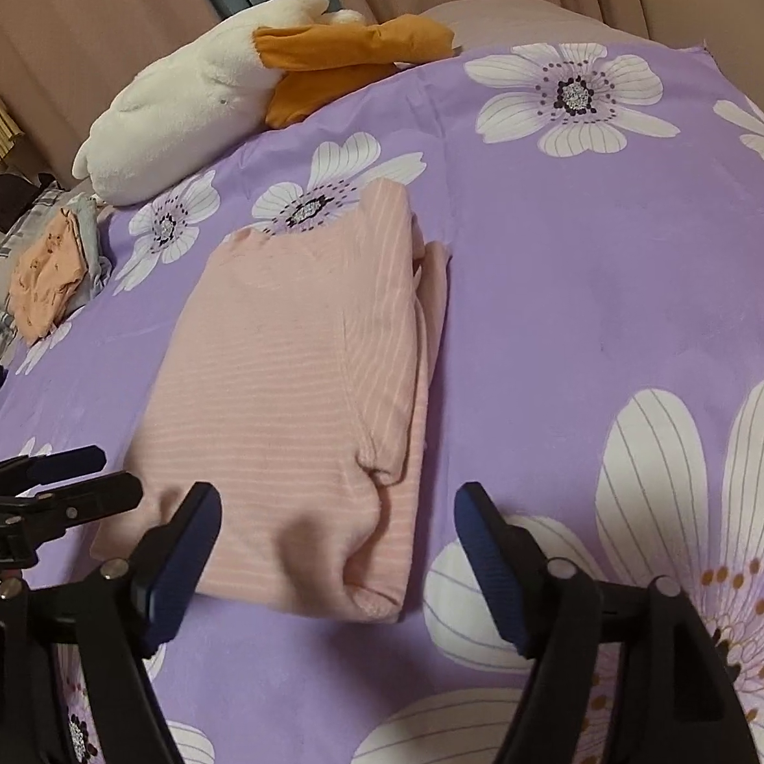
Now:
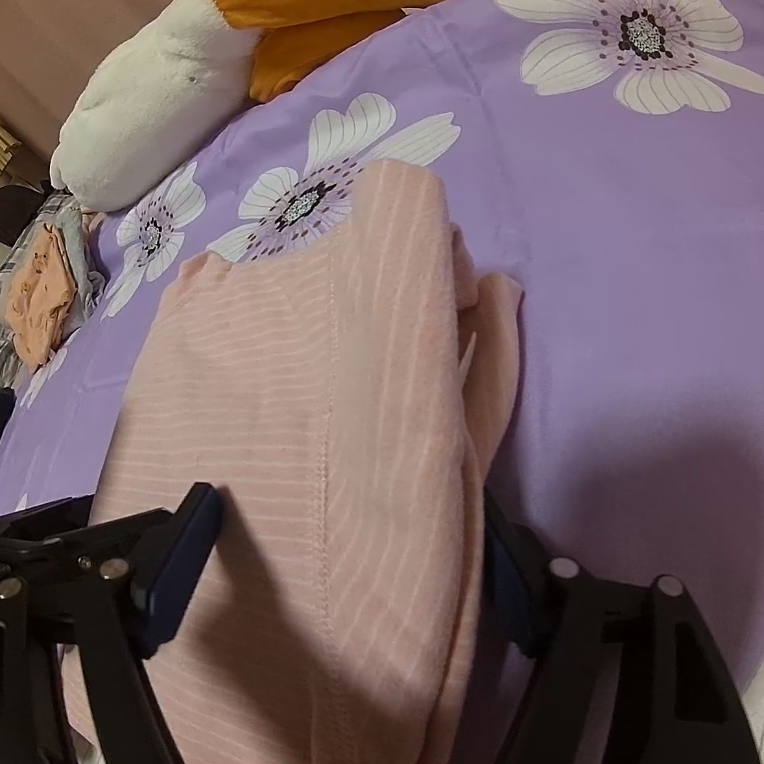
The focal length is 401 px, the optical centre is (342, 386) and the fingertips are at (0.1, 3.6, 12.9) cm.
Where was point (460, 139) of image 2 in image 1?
[425, 172]
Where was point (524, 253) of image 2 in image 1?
[455, 236]
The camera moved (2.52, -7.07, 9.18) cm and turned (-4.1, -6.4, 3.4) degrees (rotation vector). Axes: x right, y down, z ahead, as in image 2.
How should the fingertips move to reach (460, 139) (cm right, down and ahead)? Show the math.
In image 1: (425, 172)
Lens distortion: too large to triangulate
Estimated depth ≈ 21.3 cm
Right of the camera ≈ 7.6 cm
Down from the camera ≈ -15.9 cm
Offset = (right, down, depth) − fingertips = (7.6, -15.9, 21.3) − (0.1, 3.6, 12.9) = (7.5, -19.5, 8.4) cm
Would the fingertips close on that exact spot? no
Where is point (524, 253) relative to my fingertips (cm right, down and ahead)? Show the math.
In image 1: (455, 236)
Lens distortion: too large to triangulate
Estimated depth ≈ 14.1 cm
Right of the camera ≈ 7.2 cm
Down from the camera ≈ -5.3 cm
Offset = (right, down, depth) − fingertips = (7.2, -5.3, 14.1) − (0.1, 3.6, 12.9) = (7.1, -8.9, 1.2) cm
Would the fingertips close on that exact spot? no
